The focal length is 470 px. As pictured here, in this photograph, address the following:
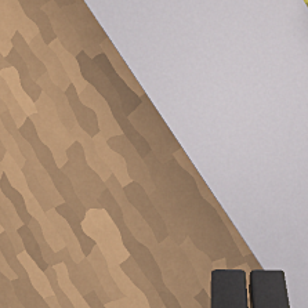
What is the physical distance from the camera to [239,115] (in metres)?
0.42

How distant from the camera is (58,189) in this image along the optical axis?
1.61 metres

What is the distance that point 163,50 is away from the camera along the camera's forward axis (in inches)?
17.23

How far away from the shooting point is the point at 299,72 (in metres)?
0.38
